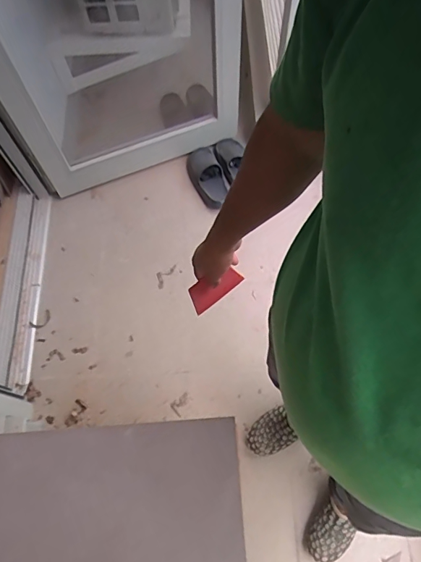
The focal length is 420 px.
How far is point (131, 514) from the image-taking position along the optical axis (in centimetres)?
86.1

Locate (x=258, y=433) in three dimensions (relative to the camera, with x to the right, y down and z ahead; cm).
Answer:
(13.9, 43.9, 122.0)

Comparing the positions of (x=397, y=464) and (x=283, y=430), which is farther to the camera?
(x=283, y=430)

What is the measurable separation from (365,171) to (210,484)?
2.664 feet

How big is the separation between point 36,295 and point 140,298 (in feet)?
1.12

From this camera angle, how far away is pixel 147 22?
4.357ft

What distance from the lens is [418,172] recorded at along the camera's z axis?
0.682 ft

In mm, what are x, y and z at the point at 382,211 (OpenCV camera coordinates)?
(93, -37, 229)

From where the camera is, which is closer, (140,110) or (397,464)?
(397,464)

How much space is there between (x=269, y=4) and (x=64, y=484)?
1.54 metres

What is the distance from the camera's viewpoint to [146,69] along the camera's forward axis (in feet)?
4.91

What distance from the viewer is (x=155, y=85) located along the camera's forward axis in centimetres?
154.9

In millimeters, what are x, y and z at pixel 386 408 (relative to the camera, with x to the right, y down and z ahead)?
(115, 83, 276)

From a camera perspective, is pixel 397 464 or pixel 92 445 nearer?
pixel 397 464

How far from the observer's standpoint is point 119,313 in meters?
1.41

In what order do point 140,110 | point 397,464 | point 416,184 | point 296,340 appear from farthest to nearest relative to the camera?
point 140,110
point 296,340
point 397,464
point 416,184

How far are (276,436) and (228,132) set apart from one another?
3.535 ft

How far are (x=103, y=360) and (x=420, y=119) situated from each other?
127.9cm

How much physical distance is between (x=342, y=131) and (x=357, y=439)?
21.1 cm

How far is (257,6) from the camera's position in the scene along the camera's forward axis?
151.7 centimetres

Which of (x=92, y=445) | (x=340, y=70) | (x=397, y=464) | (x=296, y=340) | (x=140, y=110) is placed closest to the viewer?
(x=340, y=70)

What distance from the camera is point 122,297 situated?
4.700 ft

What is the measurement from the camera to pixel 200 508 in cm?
86.7
